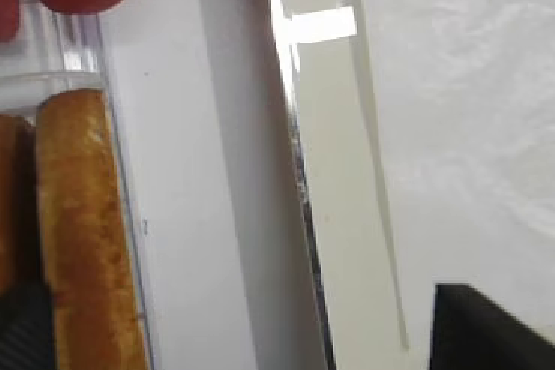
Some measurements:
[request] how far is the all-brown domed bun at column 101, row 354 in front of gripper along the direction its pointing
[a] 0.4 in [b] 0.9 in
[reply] [b]
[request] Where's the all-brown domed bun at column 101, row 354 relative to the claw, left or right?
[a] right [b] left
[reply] [b]
